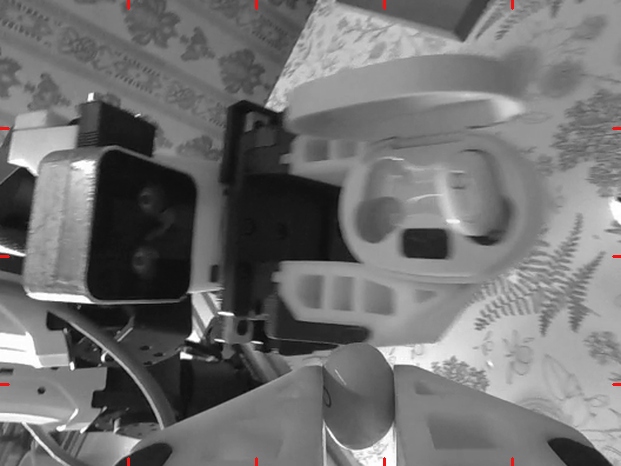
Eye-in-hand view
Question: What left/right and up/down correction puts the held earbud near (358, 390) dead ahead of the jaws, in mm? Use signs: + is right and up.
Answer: (0, 6)

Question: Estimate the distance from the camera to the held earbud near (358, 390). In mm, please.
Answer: 85

